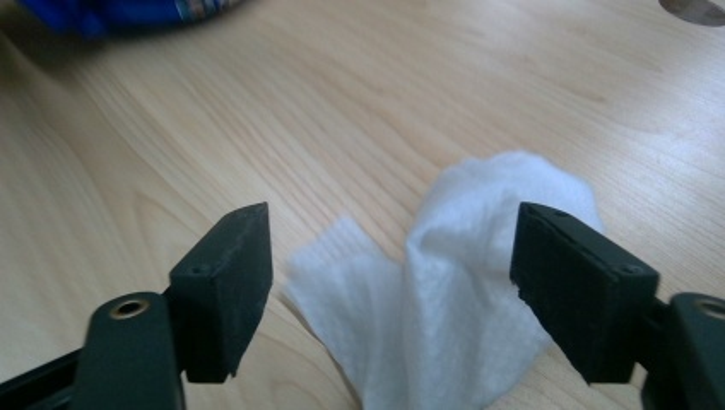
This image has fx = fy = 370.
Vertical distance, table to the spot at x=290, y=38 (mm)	0
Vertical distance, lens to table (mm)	132
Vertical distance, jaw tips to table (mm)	37
